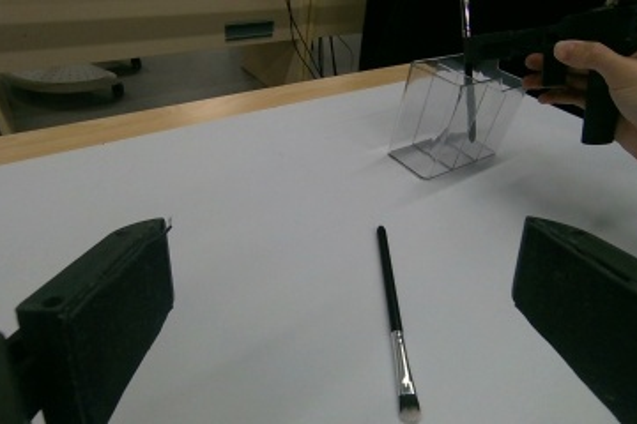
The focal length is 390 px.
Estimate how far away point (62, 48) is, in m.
1.20
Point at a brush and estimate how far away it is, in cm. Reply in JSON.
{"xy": [406, 384], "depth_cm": 22.0}
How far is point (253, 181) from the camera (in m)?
0.36
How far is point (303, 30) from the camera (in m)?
1.63
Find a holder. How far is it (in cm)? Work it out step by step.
Position in the image: (460, 106)
Edge pixels: (441, 173), (468, 74)
Apparent size = sqrt((468 - 441)**2 + (173 - 74)**2) = 103 px
Physical size ~ 9.9 cm
Distance = focal length * physical size / apparent size = 390 * 9.9 / 103 = 37.5 cm
